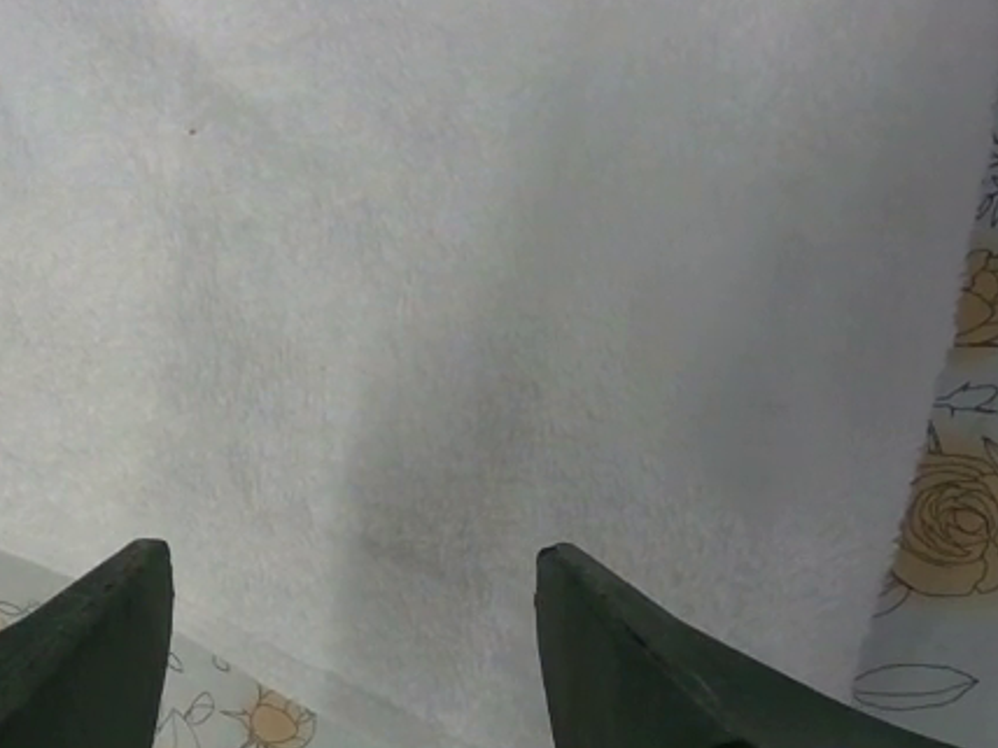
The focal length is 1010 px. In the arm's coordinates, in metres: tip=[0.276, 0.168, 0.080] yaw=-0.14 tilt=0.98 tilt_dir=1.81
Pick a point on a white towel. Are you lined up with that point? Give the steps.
White towel: at (336, 224)
Going straight down, the gripper lands at: (504, 525)
Gap right in the image ~ -0.038 m
Gap up in the image ~ 0.064 m
Image right, in the arm's axes = (cos(yaw), sin(yaw)) = (cos(-0.14), sin(-0.14)) = (0.990, -0.140)
Image up, in the arm's axes = (-sin(yaw), cos(yaw)) = (0.140, 0.990)
Move = gap right * image right + gap up * image up = -0.038 * (0.990, -0.140) + 0.064 * (0.140, 0.990) = (-0.029, 0.069) m
New position = tip + move = (0.276, 0.168) + (-0.029, 0.069) = (0.247, 0.237) m
Distance to move = sqrt((-0.029)**2 + 0.069**2) = 0.075 m
Lined up (within 0.02 m)? 0.075 >= 0.02, so no
